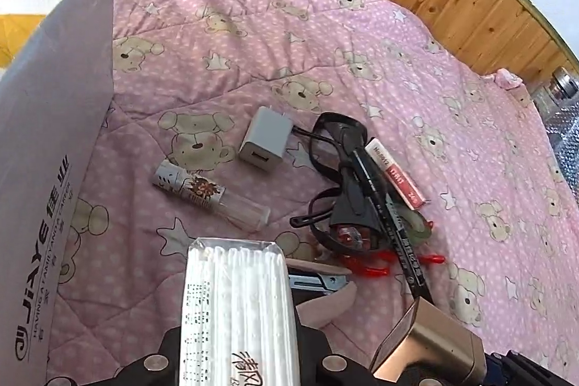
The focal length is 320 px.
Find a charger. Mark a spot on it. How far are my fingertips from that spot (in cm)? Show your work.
Where the fingertips would meet: pixel (243, 302), depth ≈ 13.1 cm
Charger: pixel (263, 146), depth ≈ 22.5 cm
Forward = object depth - fingertip depth = 22.5 - 13.1 = 9.4 cm
Right of the fingertips ≈ 1.4 cm
Down from the fingertips ≈ -8.6 cm
Total distance = sqrt(forward^2 + right^2 + down^2) = sqrt(9.4^2 + 1.4^2 + (-8.6)^2) = 12.8 cm
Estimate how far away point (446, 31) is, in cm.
46.1
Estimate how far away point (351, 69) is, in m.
0.342
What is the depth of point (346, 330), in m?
0.199
